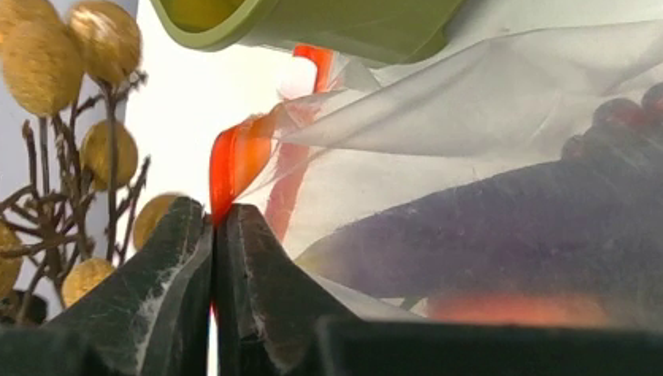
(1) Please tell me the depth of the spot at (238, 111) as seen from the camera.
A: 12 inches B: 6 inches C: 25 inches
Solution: C
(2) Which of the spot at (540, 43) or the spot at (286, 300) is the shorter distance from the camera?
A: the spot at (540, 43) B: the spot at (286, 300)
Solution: B
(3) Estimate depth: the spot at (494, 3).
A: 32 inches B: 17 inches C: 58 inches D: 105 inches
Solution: B
